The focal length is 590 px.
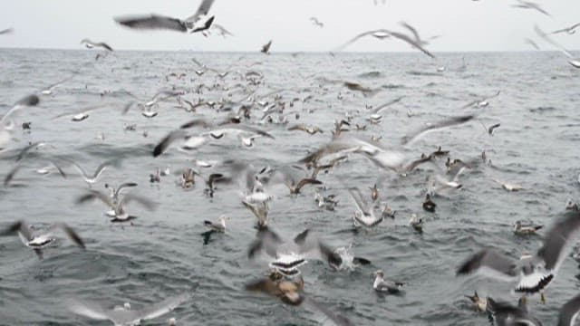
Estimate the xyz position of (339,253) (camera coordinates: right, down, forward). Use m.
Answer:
(0.90, 1.64, 10.80)

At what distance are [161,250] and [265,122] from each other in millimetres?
17159

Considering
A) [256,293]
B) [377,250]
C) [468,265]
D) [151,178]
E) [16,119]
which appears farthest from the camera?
[16,119]

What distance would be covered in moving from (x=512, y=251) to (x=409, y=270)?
7.74 feet

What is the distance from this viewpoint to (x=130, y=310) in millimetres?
8188

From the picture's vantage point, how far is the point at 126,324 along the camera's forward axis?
7941 millimetres

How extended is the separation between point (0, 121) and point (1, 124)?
0.27 meters

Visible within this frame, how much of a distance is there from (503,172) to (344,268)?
10.3 metres

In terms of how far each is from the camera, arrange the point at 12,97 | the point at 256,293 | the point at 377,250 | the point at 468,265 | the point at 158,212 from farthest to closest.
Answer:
the point at 12,97, the point at 158,212, the point at 377,250, the point at 256,293, the point at 468,265

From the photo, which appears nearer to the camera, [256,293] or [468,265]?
[468,265]

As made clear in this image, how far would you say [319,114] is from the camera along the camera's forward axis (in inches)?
1292

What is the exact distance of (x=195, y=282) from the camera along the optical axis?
1016cm

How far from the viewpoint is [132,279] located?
10281mm

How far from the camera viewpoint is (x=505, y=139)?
25078mm

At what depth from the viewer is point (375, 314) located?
356 inches

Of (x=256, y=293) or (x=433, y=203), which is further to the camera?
(x=433, y=203)

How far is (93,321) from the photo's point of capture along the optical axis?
28.5 feet

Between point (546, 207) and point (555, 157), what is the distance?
7.45 metres

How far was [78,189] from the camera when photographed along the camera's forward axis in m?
16.4

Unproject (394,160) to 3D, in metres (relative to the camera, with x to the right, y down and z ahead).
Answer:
(1.97, -0.04, 11.14)

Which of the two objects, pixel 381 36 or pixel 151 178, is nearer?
pixel 381 36

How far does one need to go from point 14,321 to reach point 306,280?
458cm

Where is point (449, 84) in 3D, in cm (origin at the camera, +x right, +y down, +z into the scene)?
(1570, -770, 5816)
